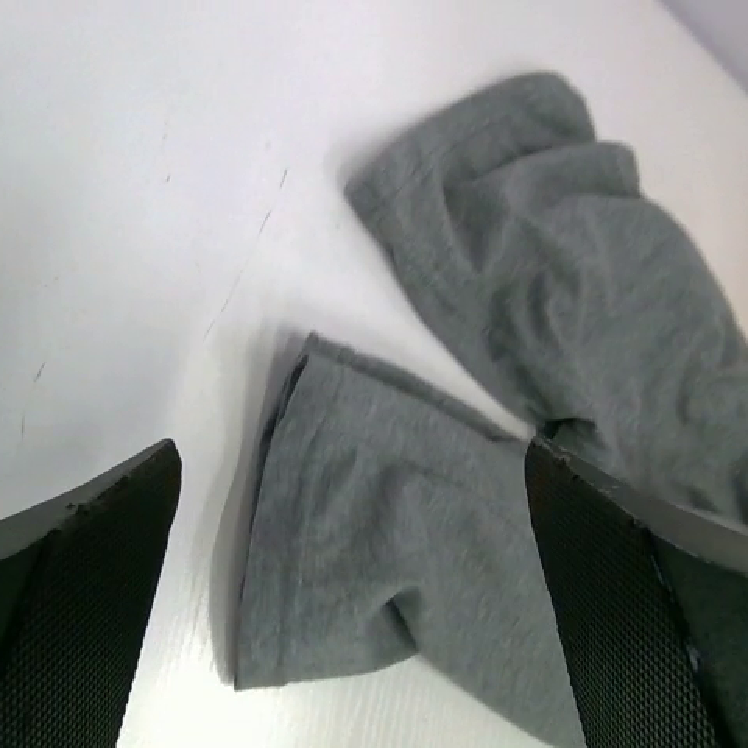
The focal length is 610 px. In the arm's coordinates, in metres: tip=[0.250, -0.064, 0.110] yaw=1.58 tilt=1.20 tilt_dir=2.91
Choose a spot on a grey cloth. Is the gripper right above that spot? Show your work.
Grey cloth: pixel (575, 299)
Spot straight below the gripper: (210, 481)
Error right in the image ~ 0.175 m
Error up in the image ~ 0.097 m
Image right, in the arm's axes = (cos(yaw), sin(yaw)) = (cos(1.58), sin(1.58)) = (-0.009, 1.000)
Image up, in the arm's axes = (-sin(yaw), cos(yaw)) = (-1.000, -0.009)
Move = error right * image right + error up * image up = 0.175 * (-0.009, 1.000) + 0.097 * (-1.000, -0.009) = (-0.099, 0.174) m
New position = tip + move = (0.250, -0.064) + (-0.099, 0.174) = (0.151, 0.110) m
Length of the move = sqrt((-0.099)**2 + 0.174**2) = 0.200 m
Lined up (within 0.02 m)? 0.200 >= 0.02, so no
